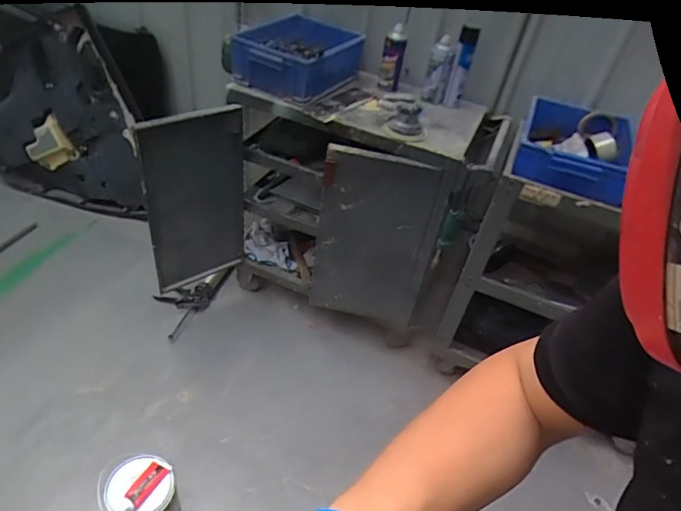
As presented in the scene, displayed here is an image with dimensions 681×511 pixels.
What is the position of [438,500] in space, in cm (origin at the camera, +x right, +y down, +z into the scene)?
(6.7, 16.7, 33.4)

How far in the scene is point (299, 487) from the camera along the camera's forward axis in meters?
1.407

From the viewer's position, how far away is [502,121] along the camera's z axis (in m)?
1.410

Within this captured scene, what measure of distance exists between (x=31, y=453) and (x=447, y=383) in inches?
49.71

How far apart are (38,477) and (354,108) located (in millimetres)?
1263

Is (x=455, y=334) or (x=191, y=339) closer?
(x=455, y=334)

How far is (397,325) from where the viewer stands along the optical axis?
1550 millimetres

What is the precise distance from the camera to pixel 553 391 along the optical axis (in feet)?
1.177

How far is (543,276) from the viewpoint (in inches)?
56.78

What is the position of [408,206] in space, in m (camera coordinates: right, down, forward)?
(0.177, -0.127, 1.278)

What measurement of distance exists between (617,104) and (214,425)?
1.462m

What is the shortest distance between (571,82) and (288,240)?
106.3 centimetres

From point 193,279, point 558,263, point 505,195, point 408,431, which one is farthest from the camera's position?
point 193,279

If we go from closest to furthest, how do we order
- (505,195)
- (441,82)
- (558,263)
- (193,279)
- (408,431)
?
(408,431)
(505,195)
(441,82)
(558,263)
(193,279)

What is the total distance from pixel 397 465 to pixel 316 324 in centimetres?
141.1

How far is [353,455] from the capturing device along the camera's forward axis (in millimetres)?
1468

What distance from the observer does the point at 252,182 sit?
5.384 feet

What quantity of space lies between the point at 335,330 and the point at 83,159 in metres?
1.616

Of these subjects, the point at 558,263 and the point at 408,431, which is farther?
the point at 558,263

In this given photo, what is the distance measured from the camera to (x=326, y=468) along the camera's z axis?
1445 mm

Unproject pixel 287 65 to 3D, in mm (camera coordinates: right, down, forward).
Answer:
(-127, -453, 1169)

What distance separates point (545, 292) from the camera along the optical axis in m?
1.433

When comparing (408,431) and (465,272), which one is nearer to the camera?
(408,431)
